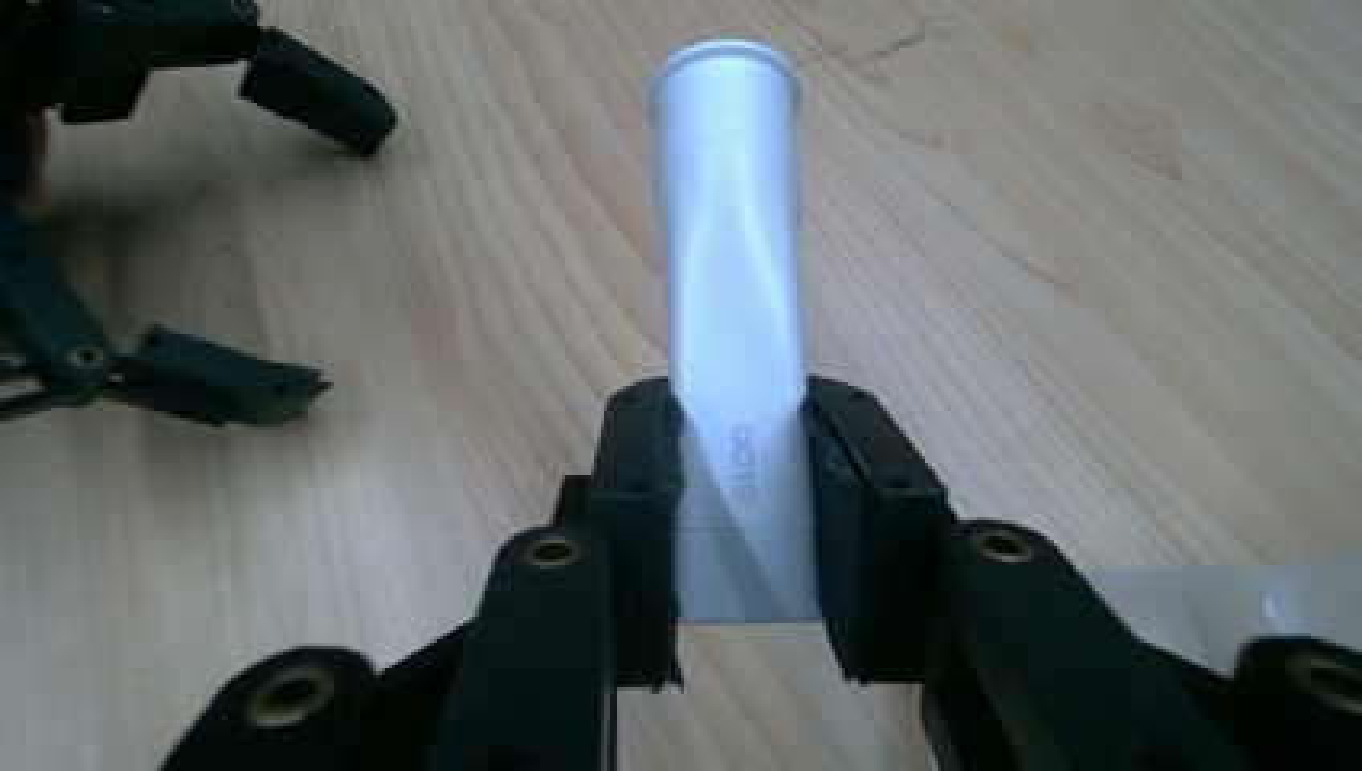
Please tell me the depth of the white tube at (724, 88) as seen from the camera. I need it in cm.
It's roughly 12.0 centimetres from the lens.
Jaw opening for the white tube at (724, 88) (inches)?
0.8 inches
